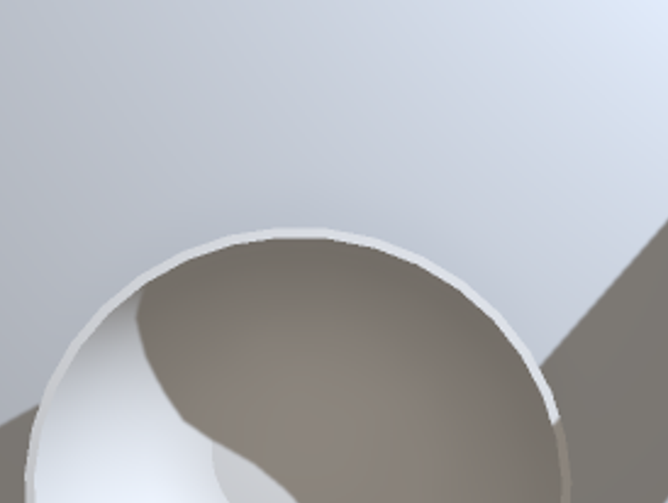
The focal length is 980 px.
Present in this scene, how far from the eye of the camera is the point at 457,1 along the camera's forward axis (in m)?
0.353

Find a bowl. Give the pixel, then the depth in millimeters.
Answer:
(291, 479), 365 millimeters

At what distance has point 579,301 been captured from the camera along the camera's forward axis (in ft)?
1.187

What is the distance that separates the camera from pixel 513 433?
0.332 m

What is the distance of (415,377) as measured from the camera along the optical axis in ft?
1.170

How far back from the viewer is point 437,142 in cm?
35.7

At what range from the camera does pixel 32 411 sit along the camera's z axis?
1.208 feet

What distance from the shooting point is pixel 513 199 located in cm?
35.9

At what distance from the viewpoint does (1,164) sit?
360 millimetres
